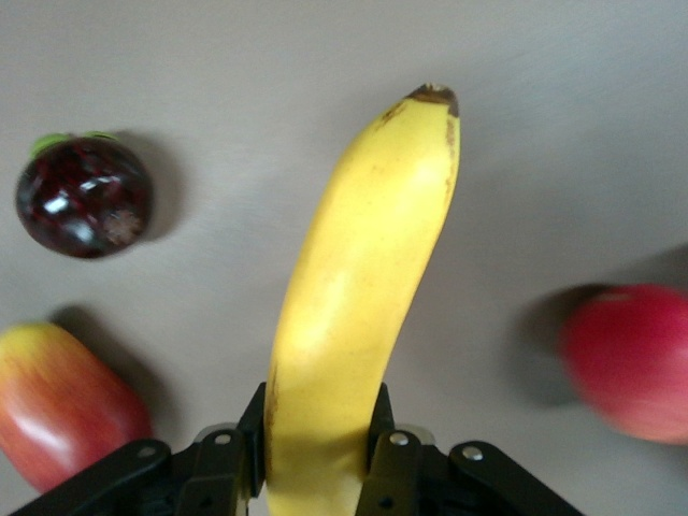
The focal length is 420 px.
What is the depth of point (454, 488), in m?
0.105
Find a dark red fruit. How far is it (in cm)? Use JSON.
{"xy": [83, 196], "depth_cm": 18.9}
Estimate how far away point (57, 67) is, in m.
0.222
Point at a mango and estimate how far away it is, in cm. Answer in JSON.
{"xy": [59, 404], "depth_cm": 21.6}
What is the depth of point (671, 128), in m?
0.228
